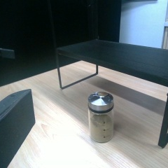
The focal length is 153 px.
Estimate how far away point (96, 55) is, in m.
0.51
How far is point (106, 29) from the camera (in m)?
1.71
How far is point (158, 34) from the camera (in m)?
1.63
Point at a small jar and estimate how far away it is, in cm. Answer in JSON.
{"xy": [101, 116], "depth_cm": 40.7}
